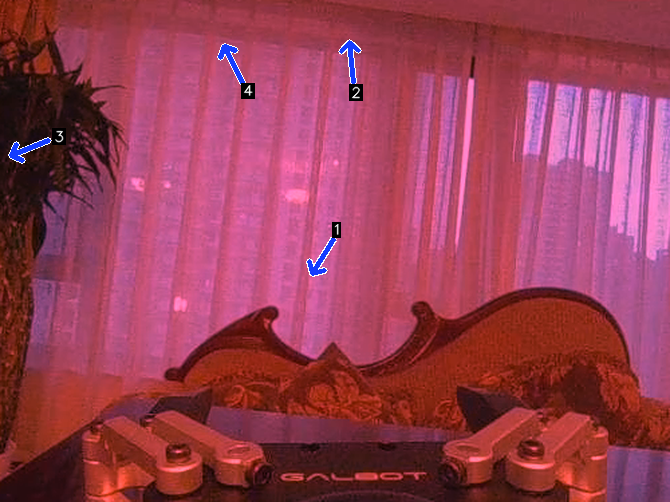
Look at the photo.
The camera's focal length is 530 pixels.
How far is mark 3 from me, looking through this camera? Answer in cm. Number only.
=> 156
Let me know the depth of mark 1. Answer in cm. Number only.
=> 249
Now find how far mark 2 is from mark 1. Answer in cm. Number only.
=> 113
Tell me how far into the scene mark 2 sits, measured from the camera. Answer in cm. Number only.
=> 258
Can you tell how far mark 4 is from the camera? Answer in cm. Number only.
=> 251
